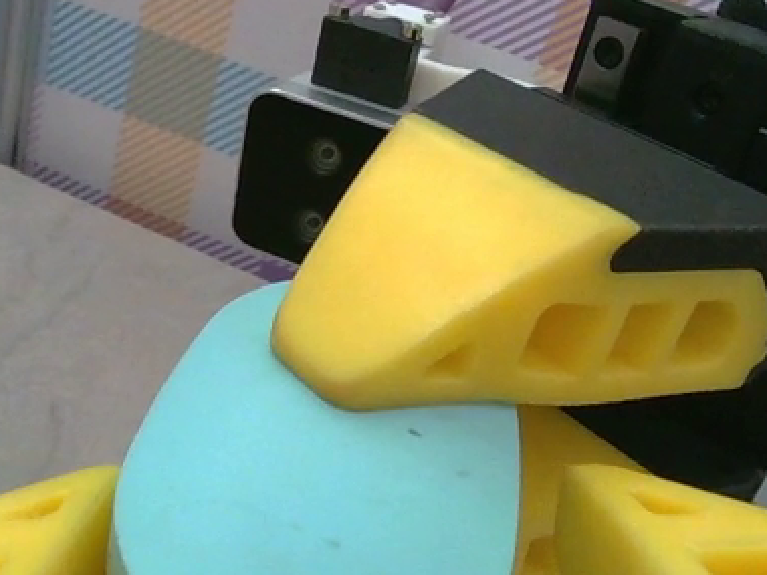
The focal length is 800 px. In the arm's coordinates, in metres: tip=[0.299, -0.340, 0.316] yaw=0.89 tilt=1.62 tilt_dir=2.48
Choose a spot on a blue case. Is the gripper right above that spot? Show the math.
Blue case: pixel (315, 533)
Going straight down, the gripper lands at: (348, 510)
Offset right in the image ~ -0.006 m
Offset up in the image ~ -0.016 m
Image right, in the arm's axes = (cos(yaw), sin(yaw)) = (cos(0.89), sin(0.89)) = (0.629, 0.777)
Image up, in the arm's axes = (-sin(yaw), cos(yaw)) = (-0.777, 0.629)
Move = offset right * image right + offset up * image up = -0.006 * (0.629, 0.777) + (-0.016) * (-0.777, 0.629) = (0.009, -0.015) m
Goal = tip + move = (0.299, -0.340) + (0.009, -0.015) = (0.308, -0.355) m
Distance to move = sqrt(0.009**2 + (-0.015)**2) = 0.017 m
Lined up (within 0.02 m)? 0.017 < 0.02, so yes
